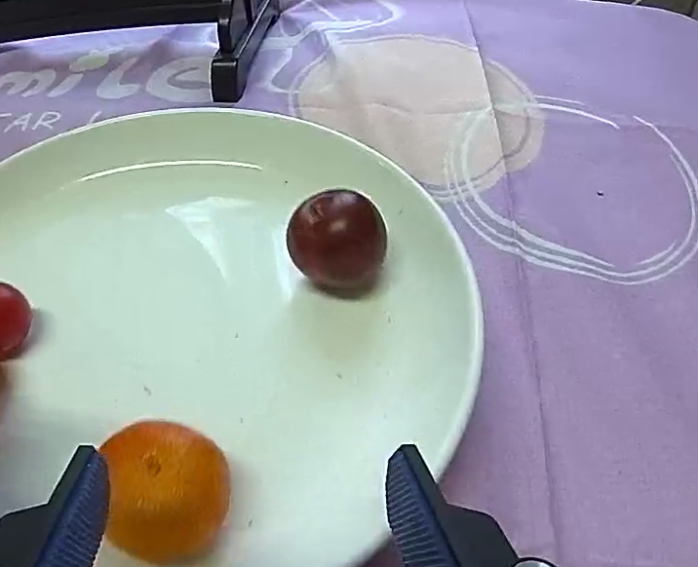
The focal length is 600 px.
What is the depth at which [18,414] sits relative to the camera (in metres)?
0.199

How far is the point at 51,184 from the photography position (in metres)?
0.276

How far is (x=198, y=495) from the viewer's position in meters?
0.153

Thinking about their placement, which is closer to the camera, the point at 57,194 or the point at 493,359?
the point at 493,359

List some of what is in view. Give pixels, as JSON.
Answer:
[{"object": "plate", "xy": [372, 472]}]

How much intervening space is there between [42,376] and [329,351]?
0.374ft

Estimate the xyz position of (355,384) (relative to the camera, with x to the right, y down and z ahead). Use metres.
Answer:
(0.003, 0.036, 0.216)

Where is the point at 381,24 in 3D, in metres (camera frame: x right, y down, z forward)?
(0.030, -0.194, 0.424)

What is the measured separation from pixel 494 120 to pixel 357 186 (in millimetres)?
117

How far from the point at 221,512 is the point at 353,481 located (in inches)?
1.80

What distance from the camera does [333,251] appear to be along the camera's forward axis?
0.232 m

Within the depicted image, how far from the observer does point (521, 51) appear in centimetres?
39.3

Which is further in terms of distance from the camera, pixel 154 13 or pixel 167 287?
pixel 154 13

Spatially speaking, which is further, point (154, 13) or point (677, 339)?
point (154, 13)

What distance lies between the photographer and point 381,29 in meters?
0.414

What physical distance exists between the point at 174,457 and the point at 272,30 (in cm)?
37.2

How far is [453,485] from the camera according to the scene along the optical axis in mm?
195

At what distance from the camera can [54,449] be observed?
0.191m
